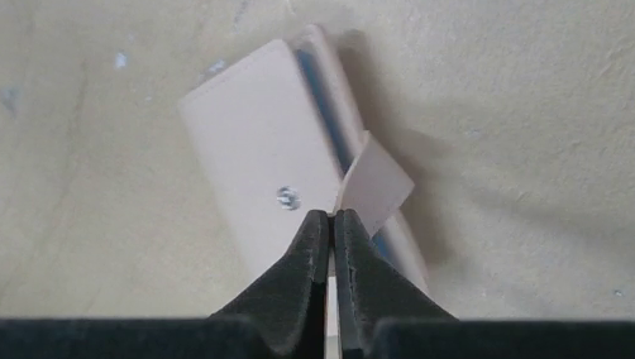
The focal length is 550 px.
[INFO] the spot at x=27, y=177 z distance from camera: 301 mm
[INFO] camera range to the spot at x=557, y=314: 188 mm
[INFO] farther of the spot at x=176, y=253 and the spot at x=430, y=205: the spot at x=176, y=253
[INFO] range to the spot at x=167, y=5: 235 mm
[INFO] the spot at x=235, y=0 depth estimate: 219 mm
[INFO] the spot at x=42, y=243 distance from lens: 307 mm
